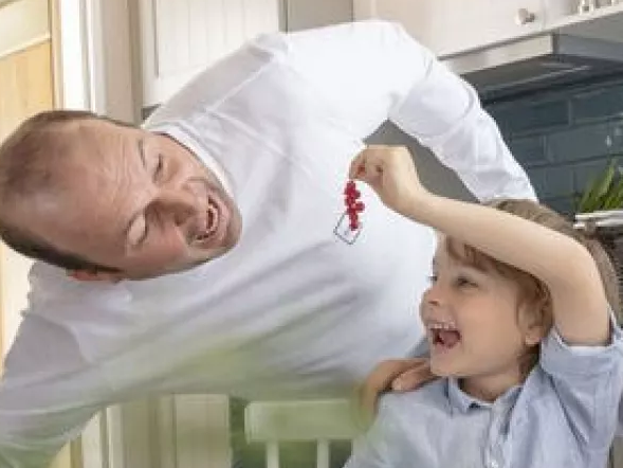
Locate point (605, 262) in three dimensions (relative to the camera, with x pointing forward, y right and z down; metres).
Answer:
(2.10, 0.44, 0.04)

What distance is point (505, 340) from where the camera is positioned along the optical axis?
1.92 meters

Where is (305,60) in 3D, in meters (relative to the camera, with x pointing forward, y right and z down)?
(2.66, -0.01, -0.32)

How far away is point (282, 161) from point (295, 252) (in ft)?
0.59

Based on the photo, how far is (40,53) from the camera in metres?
5.80

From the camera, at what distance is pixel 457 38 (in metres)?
3.75

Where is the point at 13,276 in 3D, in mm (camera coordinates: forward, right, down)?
(5869, -1164, 173)

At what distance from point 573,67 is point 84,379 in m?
2.05

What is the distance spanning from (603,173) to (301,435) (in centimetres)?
351

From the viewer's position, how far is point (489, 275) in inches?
75.6

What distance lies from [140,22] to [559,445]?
10.2 ft

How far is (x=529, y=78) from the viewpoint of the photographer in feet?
12.5

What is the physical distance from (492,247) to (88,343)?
2.68ft

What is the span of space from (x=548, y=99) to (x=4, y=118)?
9.45ft

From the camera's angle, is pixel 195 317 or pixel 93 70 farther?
pixel 93 70

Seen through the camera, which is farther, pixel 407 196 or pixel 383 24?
pixel 383 24

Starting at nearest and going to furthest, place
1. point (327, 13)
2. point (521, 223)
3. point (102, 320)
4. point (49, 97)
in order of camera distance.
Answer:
point (521, 223), point (102, 320), point (327, 13), point (49, 97)

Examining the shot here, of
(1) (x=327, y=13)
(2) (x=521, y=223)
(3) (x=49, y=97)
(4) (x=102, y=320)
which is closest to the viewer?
(2) (x=521, y=223)

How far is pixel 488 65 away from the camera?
3.67m

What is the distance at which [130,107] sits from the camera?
471cm

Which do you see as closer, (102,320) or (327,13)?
(102,320)

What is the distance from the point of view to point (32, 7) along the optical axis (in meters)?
5.74

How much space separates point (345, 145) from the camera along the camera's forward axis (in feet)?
8.67
